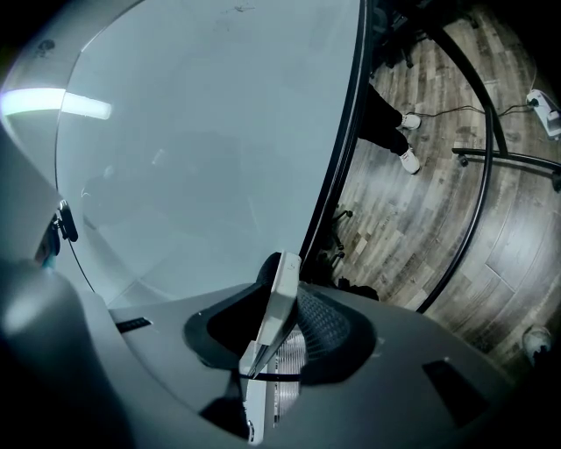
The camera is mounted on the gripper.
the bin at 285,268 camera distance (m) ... not visible
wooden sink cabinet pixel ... can't see any wooden sink cabinet
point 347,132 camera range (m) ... 0.088
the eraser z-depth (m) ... 0.096
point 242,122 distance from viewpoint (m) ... 0.091
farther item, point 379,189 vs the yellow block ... can't see any yellow block
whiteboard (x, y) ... 202,148
